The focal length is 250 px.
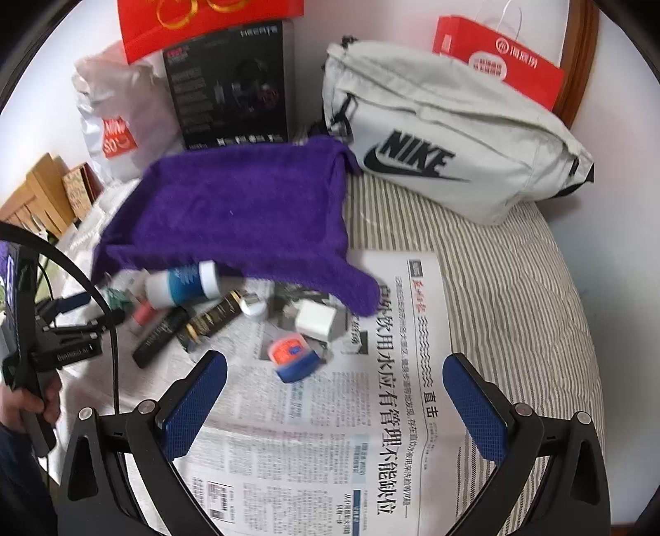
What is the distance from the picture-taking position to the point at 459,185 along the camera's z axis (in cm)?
27.2

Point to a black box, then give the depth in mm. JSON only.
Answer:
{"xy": [231, 82], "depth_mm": 286}

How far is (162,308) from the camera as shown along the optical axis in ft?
0.677

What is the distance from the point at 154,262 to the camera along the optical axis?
23.7 cm

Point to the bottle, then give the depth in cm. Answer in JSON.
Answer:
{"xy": [183, 284], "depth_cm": 20.5}

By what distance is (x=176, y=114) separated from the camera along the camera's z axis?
1.069 ft

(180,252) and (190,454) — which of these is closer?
(190,454)

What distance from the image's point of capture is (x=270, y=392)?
191 mm

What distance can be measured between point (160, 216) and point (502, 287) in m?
0.465

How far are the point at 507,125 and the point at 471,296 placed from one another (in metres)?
0.212

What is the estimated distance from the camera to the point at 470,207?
0.290 meters

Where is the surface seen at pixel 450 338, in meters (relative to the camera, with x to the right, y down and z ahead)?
(0.110, 0.055, 0.220)

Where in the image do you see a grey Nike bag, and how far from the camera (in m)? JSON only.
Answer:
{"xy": [445, 152], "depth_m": 0.250}

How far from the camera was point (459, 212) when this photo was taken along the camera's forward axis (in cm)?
30.9

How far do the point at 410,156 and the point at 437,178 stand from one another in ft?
0.141

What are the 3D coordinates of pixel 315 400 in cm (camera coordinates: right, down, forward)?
(-1.6, 9.7, 18.8)

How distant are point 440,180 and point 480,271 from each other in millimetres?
123

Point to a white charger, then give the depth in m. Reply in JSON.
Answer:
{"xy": [315, 319], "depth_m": 0.203}

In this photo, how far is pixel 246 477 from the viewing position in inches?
5.78

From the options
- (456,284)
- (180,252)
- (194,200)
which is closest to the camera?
(180,252)

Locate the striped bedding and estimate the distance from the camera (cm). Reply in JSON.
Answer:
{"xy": [515, 289], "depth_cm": 25.5}

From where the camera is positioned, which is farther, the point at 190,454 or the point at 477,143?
the point at 477,143
